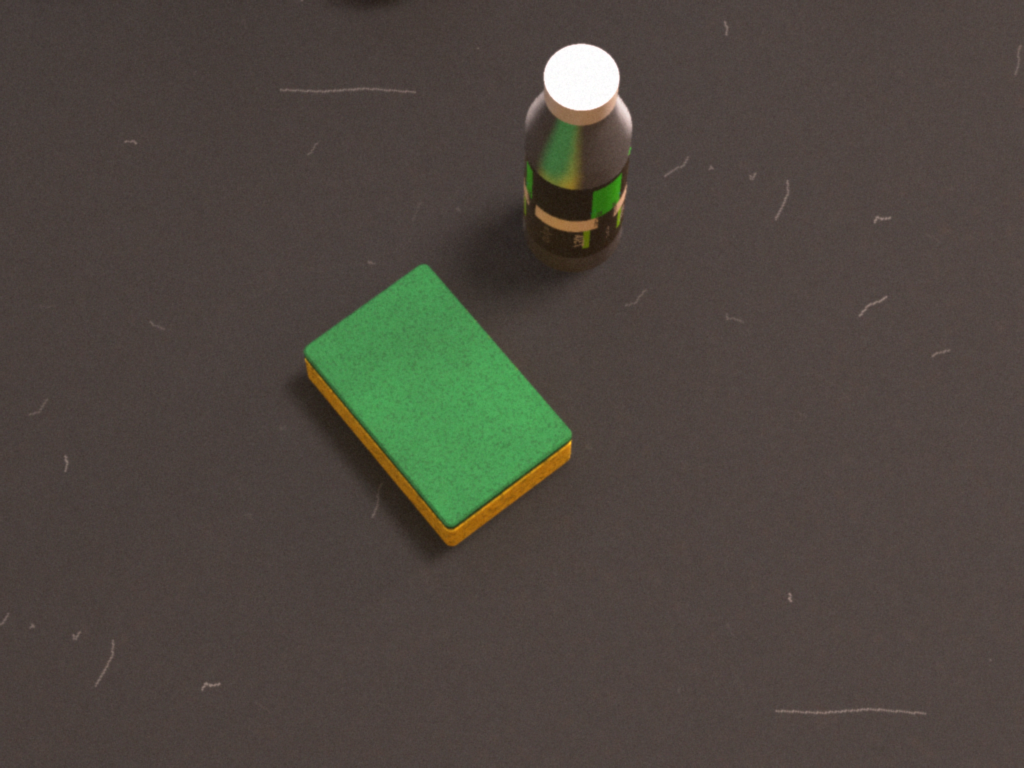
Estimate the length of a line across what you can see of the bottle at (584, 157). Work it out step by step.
True size ≈ 4.4 cm
Edges: (524, 156), (628, 159)
Size in pixels = √((628 - 524)² + (159 - 156)²) = 104 px
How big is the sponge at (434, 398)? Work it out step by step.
True size ≈ 10.8 cm
Edges: (360, 308), (517, 498)
Size in pixels = √((517 - 360)² + (498 - 308)²) = 246 px
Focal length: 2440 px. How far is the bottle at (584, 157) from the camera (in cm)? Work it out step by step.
Distance = focal length × true size / size in pixels = 2440 × 4.4 / 104 = 103.2 cm
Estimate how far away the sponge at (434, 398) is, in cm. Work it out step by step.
Distance = focal length × true size / size in pixels = 2440 × 10.8 / 246 = 107.1 cm
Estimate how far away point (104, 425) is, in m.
1.072
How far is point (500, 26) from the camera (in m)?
1.148
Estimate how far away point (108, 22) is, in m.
1.148
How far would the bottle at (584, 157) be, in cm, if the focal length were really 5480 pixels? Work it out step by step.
Distance = focal length × true size / size in pixels = 5480 × 4.4 / 104 = 231.8 cm
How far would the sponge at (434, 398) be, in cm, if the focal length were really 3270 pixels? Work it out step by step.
Distance = focal length × true size / size in pixels = 3270 × 10.8 / 246 = 143.6 cm
